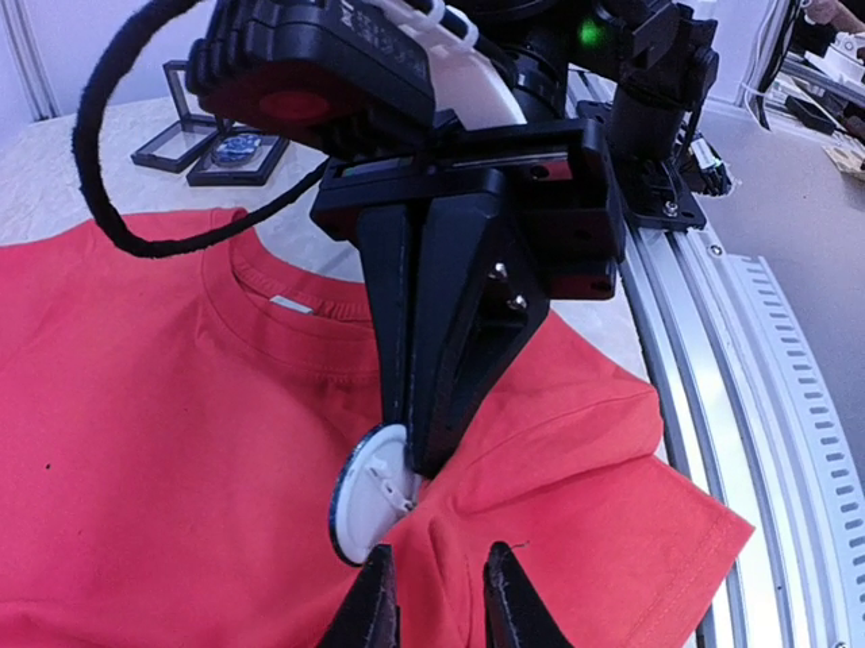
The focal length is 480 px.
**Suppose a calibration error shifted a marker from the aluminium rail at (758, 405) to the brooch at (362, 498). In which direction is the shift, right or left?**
left

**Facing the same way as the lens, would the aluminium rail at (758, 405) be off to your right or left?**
right

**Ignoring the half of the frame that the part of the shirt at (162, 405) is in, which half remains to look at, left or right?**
right

